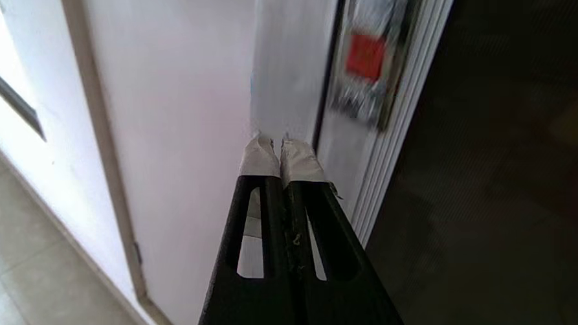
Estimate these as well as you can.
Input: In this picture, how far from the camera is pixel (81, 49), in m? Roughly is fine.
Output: 0.76 metres
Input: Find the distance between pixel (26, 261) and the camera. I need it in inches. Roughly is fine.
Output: 63 inches
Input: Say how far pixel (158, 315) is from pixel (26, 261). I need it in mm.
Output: 721 millimetres
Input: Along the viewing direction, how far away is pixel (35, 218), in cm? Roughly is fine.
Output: 175 centimetres
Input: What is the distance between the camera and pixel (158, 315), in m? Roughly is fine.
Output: 1.31 metres
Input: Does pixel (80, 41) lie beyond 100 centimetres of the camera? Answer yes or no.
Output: no
